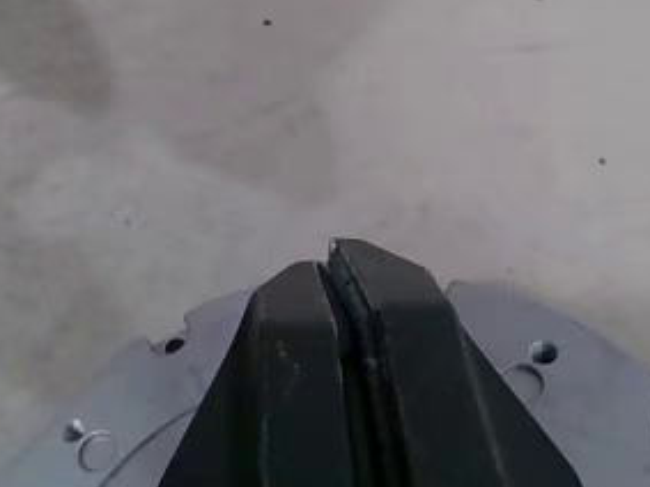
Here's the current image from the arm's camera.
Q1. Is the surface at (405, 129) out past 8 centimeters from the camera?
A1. Yep

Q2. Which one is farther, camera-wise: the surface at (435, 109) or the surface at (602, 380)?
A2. surface at (435, 109)

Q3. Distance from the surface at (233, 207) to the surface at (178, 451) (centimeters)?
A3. 12.2

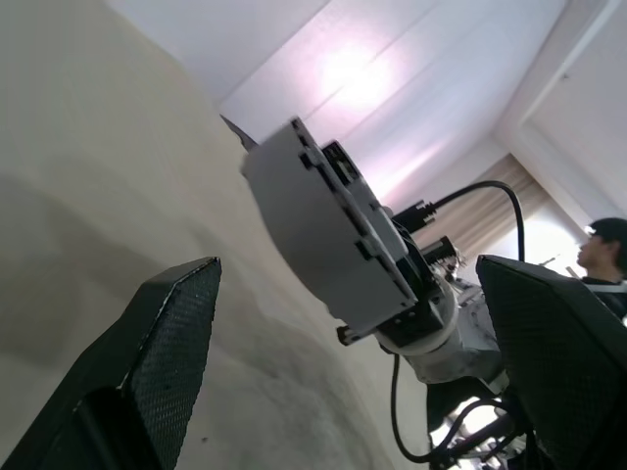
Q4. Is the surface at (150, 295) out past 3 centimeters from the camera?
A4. Yep

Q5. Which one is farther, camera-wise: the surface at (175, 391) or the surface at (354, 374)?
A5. surface at (354, 374)

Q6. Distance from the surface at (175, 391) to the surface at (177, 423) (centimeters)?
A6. 0.6

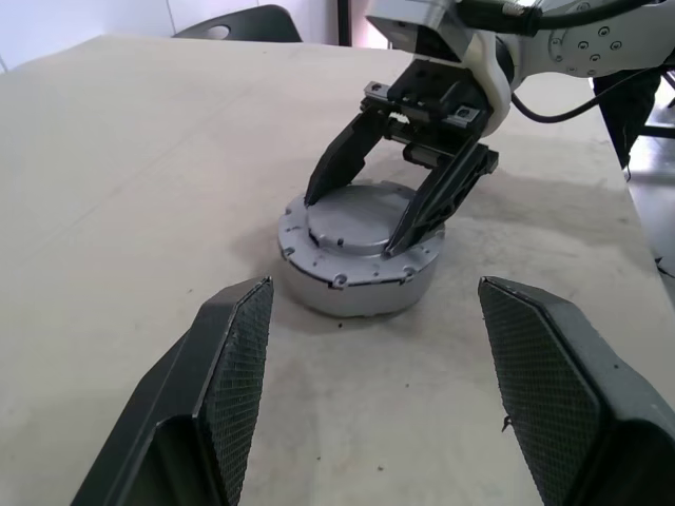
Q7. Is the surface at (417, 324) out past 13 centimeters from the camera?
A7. Yep

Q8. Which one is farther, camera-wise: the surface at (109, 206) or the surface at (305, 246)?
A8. surface at (109, 206)

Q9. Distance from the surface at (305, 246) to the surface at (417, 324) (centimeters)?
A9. 7.7

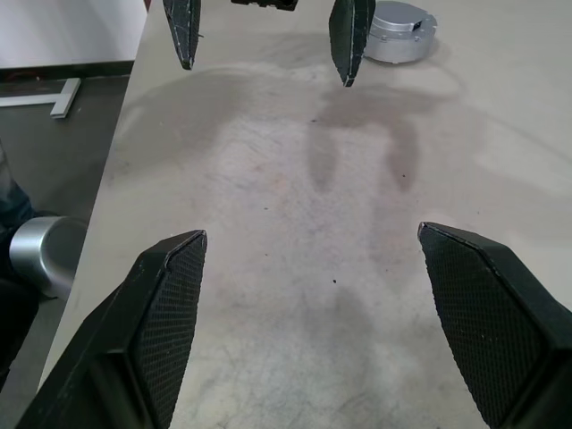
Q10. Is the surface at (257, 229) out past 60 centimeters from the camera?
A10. Nope

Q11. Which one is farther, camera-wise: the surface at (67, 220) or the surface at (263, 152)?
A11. surface at (67, 220)

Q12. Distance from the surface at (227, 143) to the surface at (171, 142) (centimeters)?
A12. 5.2

